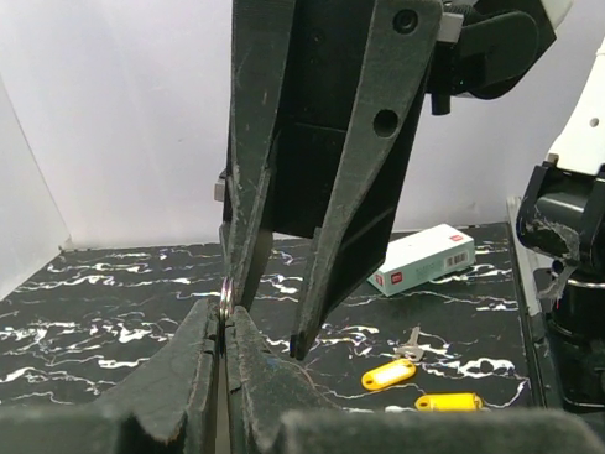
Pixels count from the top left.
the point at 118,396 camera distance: 3.1 inches
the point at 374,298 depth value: 23.5 inches
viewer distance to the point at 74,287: 29.8 inches
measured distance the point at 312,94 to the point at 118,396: 5.5 inches
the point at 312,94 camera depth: 7.7 inches
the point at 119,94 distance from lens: 31.2 inches
